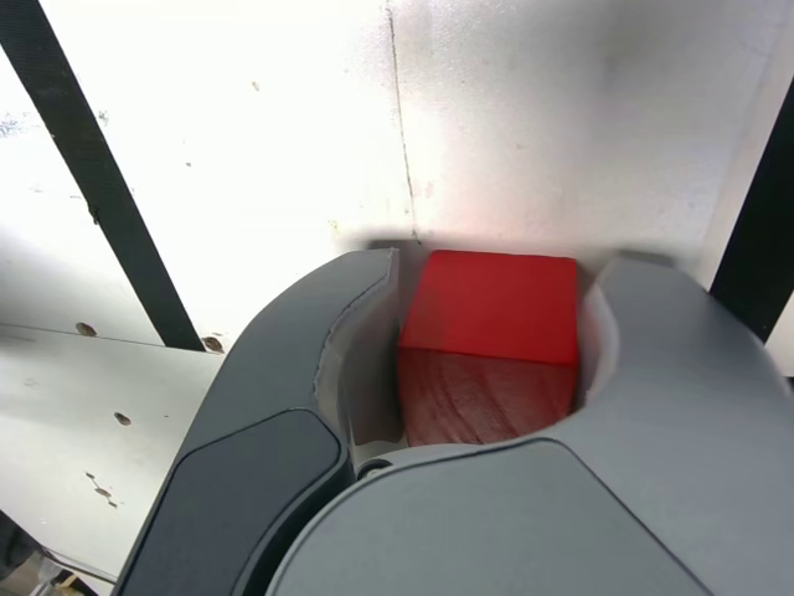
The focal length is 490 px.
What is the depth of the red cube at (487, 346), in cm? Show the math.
True span ≈ 3.9 cm
Endpoints: (398, 348), (577, 345)
Apparent span = sqrt((577 - 398)^2 + (348 - 345)^2) = 179 px
Depth = focal length * true span / apparent span = 490 * 3.9 / 179 = 10.7 cm
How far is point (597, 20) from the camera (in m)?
0.10
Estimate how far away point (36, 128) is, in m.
0.15
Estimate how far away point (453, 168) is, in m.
0.12
